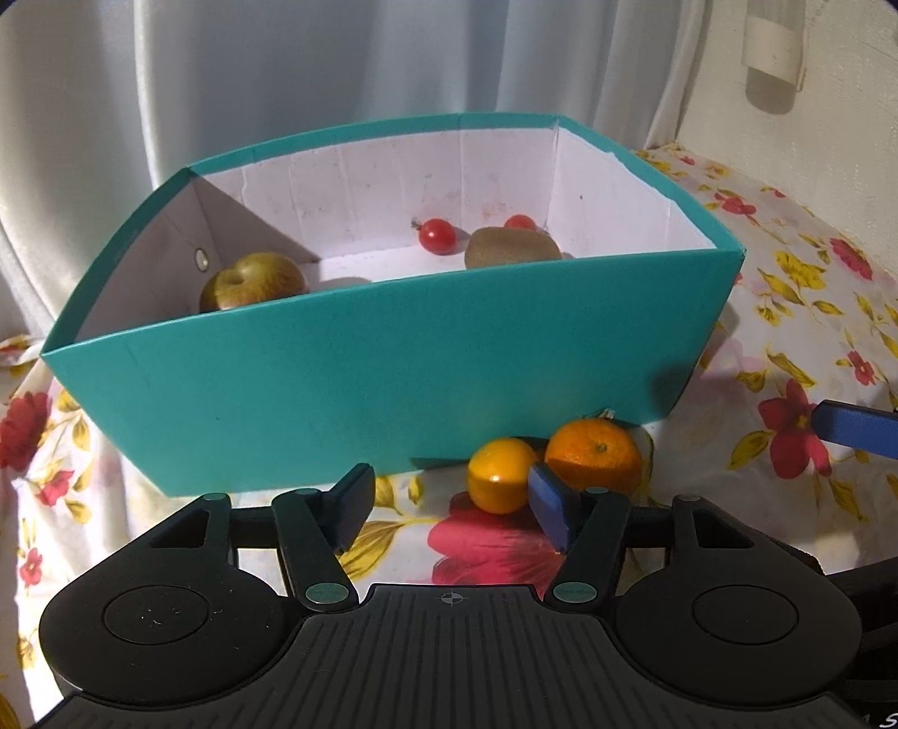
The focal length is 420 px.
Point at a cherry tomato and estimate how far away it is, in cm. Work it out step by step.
Location: (435, 234)
Opposite edges: (418, 236), (456, 236)
Size in the image = 456 − 418 = 38 px
Physical size ≈ 2.9 cm
Depth = focal length × physical size ÷ size in the image = 420 × 2.9 ÷ 38 = 32.1 cm
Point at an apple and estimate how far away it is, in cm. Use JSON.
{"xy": [260, 277], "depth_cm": 21.4}
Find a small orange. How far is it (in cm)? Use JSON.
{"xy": [590, 451], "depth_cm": 16.2}
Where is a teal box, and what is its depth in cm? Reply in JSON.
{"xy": [409, 358], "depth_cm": 13.6}
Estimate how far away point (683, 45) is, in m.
0.406
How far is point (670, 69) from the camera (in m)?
0.448
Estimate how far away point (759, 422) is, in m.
0.200
